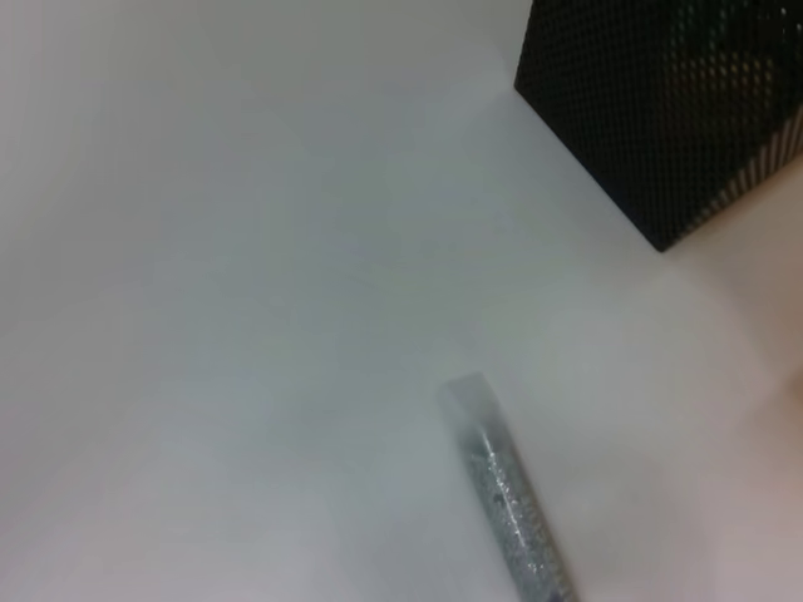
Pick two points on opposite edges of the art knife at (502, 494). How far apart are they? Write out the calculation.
Real size ≈ 1.5 cm
Edges: (480, 504), (531, 483)
Size in pixels = sqrt((531 - 480)^2 + (504 - 483)^2) = 55 px
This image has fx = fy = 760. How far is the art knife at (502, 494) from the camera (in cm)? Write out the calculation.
Depth = focal length * real size / size in pixels = 760 * 1.5 / 55 = 20.7 cm
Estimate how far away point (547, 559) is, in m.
0.197
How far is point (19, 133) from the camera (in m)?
0.240
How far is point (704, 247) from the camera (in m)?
0.228
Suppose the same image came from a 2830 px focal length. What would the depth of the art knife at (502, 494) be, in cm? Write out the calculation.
Depth = focal length * real size / size in pixels = 2830 * 1.5 / 55 = 77.2 cm
